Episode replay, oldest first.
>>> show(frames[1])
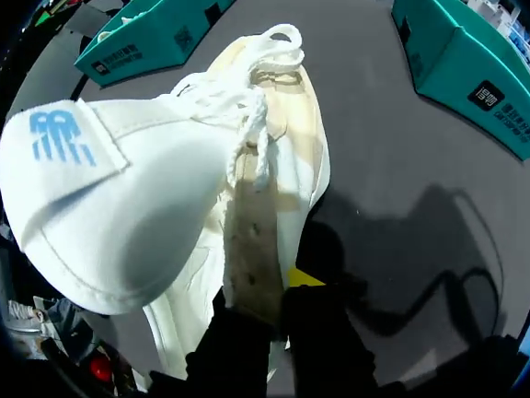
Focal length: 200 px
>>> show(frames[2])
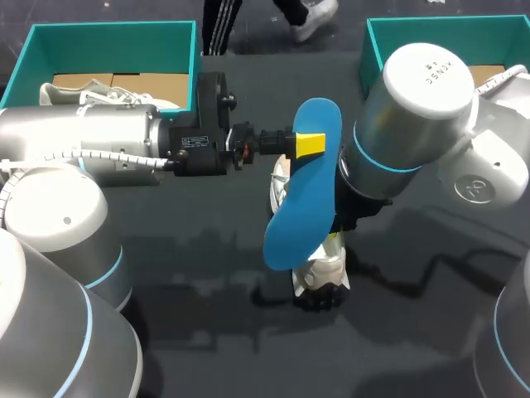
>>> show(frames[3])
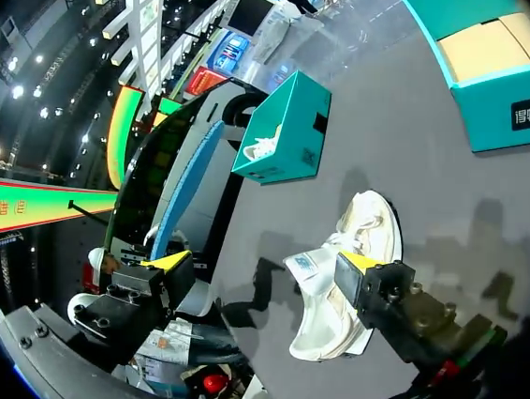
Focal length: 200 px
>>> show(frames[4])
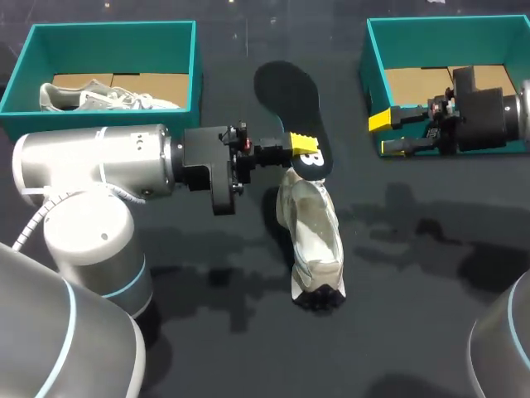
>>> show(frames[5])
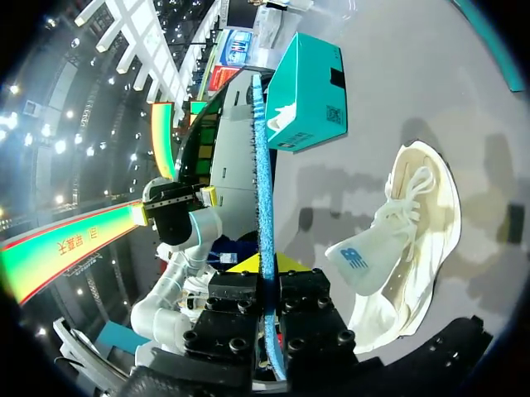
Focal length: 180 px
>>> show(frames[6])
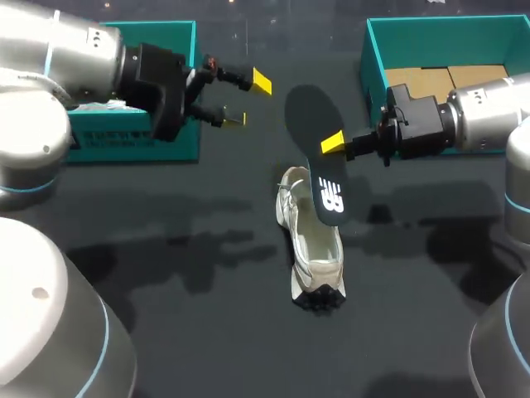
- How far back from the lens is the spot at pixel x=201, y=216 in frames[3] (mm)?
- 2544 mm
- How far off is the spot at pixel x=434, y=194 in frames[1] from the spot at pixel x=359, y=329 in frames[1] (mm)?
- 186 mm
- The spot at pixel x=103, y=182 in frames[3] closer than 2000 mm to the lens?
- no
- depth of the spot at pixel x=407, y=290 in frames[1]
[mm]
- 165 mm
